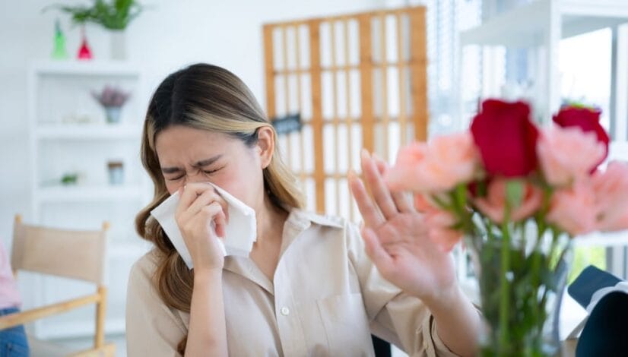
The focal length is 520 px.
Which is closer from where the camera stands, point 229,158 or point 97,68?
point 229,158

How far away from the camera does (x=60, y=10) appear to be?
129 inches

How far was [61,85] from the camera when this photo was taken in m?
3.34

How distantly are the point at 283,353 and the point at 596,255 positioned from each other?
148 cm

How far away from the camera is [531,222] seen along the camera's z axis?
50cm

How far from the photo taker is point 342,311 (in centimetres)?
115

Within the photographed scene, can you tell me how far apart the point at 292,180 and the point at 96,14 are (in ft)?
7.56

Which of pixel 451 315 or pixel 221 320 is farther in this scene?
pixel 221 320

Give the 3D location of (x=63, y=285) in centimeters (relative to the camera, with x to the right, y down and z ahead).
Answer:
(-167, 71, 344)

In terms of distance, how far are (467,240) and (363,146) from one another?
2480 mm

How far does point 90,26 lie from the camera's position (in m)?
3.34

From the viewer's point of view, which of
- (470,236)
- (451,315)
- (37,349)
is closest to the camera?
(470,236)

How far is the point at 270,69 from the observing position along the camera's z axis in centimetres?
308

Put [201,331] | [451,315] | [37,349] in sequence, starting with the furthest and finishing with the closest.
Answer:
[37,349] > [201,331] > [451,315]

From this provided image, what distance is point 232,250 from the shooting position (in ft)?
3.58

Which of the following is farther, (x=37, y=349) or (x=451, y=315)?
(x=37, y=349)

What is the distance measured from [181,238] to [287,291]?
259 mm

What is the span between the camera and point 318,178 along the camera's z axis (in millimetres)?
3121

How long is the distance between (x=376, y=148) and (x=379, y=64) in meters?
0.52

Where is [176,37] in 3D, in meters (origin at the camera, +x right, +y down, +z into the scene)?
(-0.92, -0.94, 3.45)

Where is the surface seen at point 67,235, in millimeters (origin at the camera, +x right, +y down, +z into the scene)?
(-949, 218, 1986)

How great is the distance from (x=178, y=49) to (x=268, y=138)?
2490 millimetres

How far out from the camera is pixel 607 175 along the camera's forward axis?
47cm
